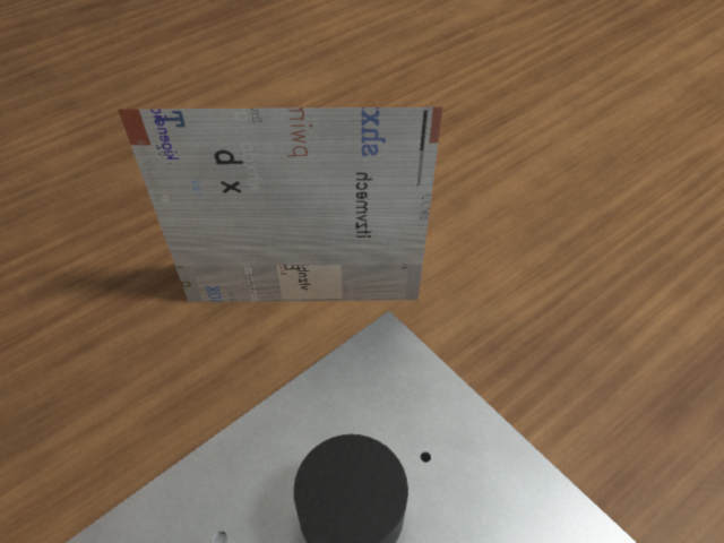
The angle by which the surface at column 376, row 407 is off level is 0°.
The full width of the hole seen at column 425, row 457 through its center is 0.5 centimeters.
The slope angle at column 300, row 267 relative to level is 90°.
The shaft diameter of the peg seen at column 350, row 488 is 4.5 centimeters.
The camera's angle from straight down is 38°.
